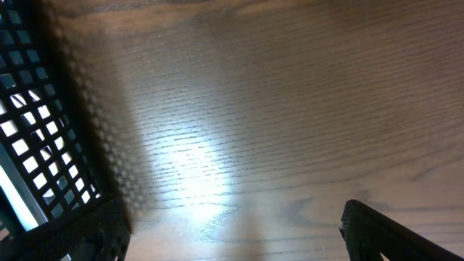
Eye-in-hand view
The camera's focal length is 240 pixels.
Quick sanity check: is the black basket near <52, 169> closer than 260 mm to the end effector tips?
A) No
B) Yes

B

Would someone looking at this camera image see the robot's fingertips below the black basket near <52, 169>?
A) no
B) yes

B

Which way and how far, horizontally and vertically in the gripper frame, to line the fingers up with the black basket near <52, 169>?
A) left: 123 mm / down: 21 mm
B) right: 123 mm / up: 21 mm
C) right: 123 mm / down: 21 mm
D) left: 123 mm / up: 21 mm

A

